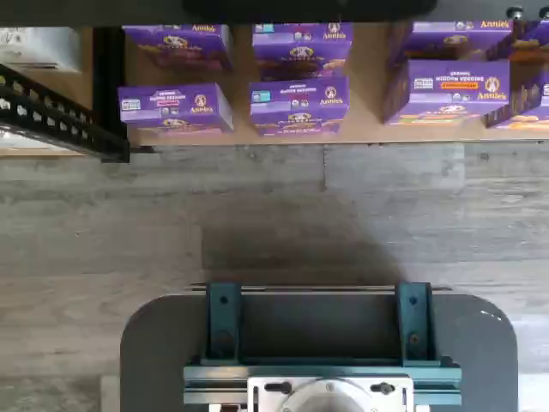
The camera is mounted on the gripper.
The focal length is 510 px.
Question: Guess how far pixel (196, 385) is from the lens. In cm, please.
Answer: 61.3

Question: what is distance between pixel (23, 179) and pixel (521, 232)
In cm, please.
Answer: 95.9

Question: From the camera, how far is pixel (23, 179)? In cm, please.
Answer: 101.7

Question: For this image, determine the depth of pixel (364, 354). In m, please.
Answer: 0.668

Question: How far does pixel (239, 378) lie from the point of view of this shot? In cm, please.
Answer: 60.4

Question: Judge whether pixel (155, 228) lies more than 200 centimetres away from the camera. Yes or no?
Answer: No

